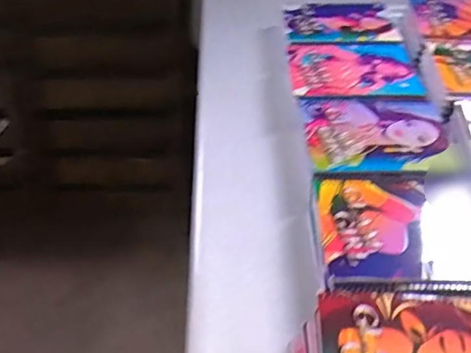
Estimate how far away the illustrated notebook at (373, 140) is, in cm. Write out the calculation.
Endpoints: (305, 135), (447, 135)
Actual size ≈ 19.6 cm
Apparent size = 447 - 305 = 142 px
Focal length ≈ 500 px
Distance = focal length · actual size / apparent size = 500 · 19.6 / 142 = 69.0 cm
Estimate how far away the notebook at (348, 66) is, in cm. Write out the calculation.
Endpoints: (289, 70), (416, 70)
Actual size ≈ 20.4 cm
Apparent size = 416 - 289 = 127 px
Distance = focal length · actual size / apparent size = 500 · 20.4 / 127 = 80.3 cm
